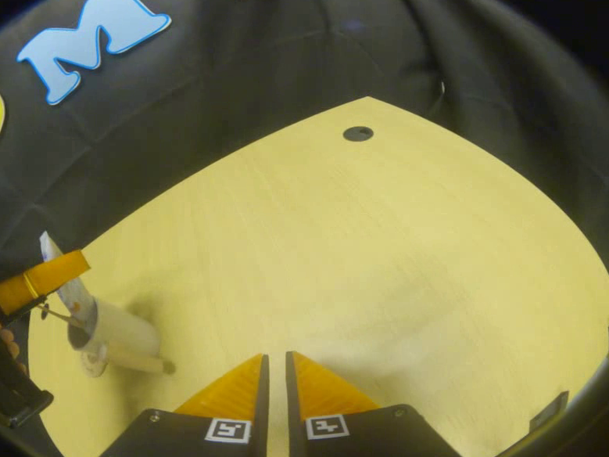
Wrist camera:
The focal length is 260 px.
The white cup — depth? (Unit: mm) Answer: About 193 millimeters.
